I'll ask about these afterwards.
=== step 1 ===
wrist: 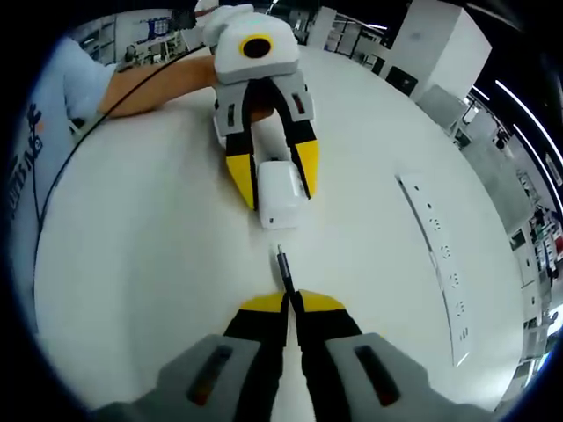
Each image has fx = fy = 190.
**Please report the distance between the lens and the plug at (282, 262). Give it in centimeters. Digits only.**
13

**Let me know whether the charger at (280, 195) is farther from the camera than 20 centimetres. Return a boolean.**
false

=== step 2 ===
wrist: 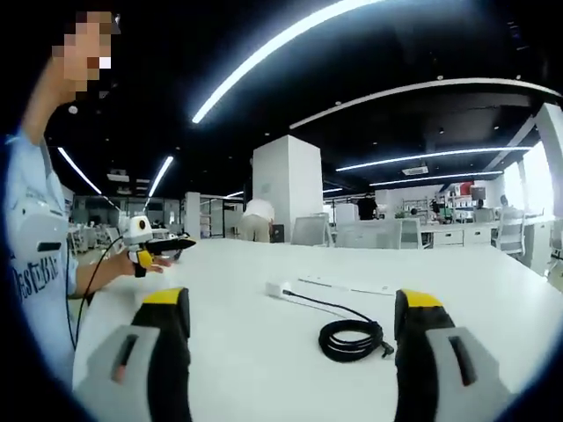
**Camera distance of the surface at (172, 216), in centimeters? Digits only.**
575

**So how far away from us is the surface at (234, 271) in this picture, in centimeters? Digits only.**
65

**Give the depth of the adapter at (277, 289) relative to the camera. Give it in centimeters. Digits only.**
40

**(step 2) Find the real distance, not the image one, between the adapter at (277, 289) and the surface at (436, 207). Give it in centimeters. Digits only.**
618

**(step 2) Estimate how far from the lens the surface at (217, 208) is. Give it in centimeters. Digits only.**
587

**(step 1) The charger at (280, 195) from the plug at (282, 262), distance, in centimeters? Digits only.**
5

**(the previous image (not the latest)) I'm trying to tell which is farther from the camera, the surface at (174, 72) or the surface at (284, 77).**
surface at (174, 72)

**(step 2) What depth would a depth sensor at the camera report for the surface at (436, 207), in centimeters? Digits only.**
453

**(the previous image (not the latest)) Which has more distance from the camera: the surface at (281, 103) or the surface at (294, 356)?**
surface at (281, 103)

